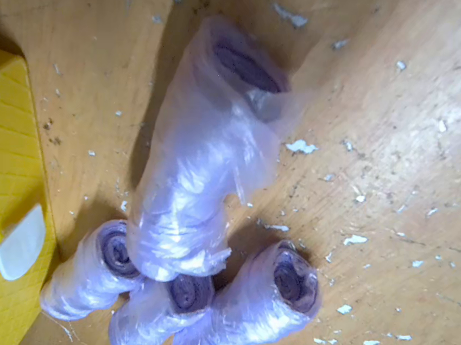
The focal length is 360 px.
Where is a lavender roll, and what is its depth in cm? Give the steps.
Position in the image: (267, 304)
Endpoints: (220, 290), (272, 342)
Apparent size = sqrt((272 - 220)^2 + (342 - 290)^2) = 74 px
Actual size: about 3.4 cm
Distance from the camera = focal length * actual size / apparent size = 360 * 3.4 / 74 = 16.5 cm
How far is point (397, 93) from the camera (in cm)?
11.7
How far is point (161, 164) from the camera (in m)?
0.127
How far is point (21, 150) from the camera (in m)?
0.184
